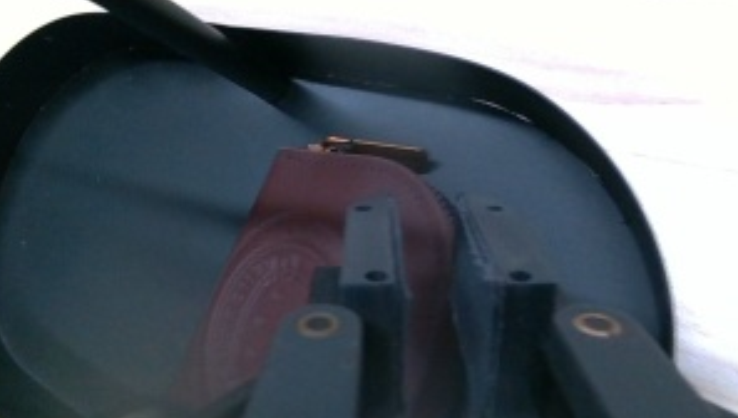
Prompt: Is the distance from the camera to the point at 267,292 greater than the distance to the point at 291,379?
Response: yes

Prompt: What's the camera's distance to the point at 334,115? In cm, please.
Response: 18.5cm

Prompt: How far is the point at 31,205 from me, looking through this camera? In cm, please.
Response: 25.3cm

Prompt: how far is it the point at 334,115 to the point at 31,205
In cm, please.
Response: 16.4cm

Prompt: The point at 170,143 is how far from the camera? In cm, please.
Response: 22.0cm

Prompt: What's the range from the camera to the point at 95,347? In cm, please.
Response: 21.3cm

